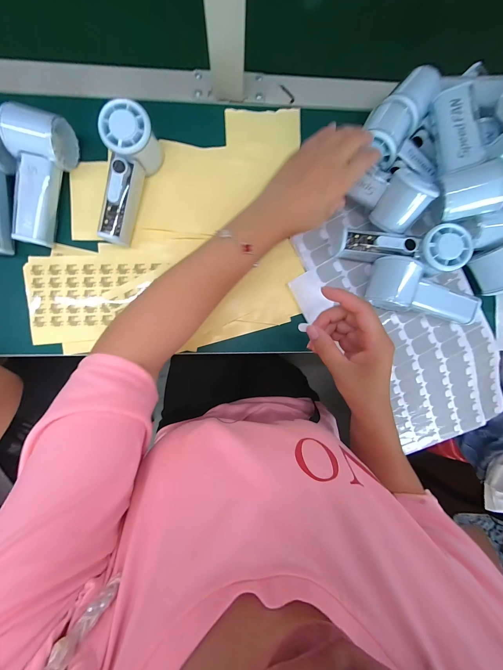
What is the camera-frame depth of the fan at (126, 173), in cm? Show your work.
Opposite edges: (127, 99), (127, 247)
Real size across the line of sight ≈ 18.5 cm
Size in pixels = 247 − 99 = 148 px
Focal length ≈ 250 px
Depth = focal length × real size / size in pixels = 250 × 18.5 / 148 = 31.2 cm
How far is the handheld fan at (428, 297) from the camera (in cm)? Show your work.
Opposite edges: (368, 280), (481, 302)
Real size across the line of sight ≈ 15.5 cm
Size in pixels = √((481 − 368)² + (302 − 280)²) = 115 px
Depth = focal length × real size / size in pixels = 250 × 15.5 / 115 = 33.7 cm
